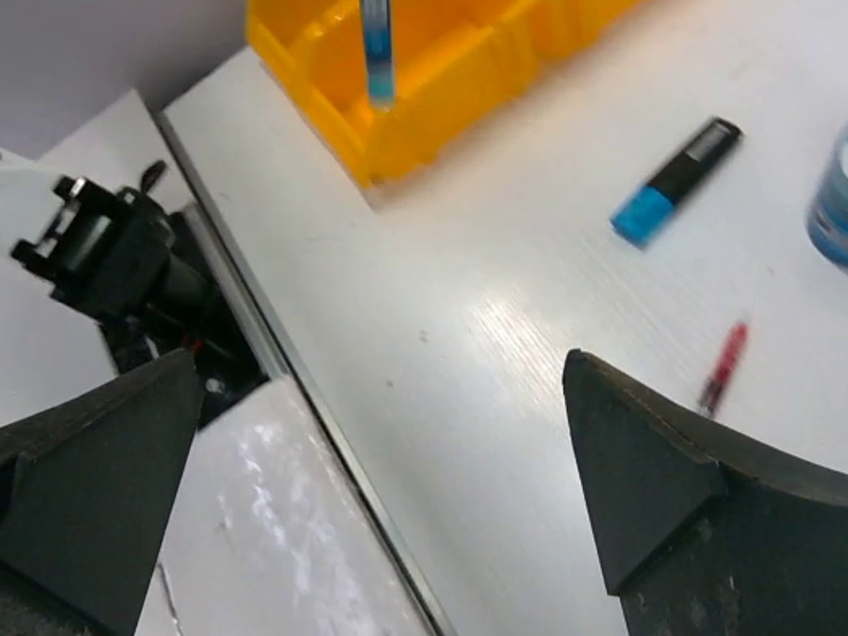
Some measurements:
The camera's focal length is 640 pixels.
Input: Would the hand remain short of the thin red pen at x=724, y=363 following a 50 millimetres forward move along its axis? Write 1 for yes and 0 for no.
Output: 1
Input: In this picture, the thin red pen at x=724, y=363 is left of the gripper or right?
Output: right
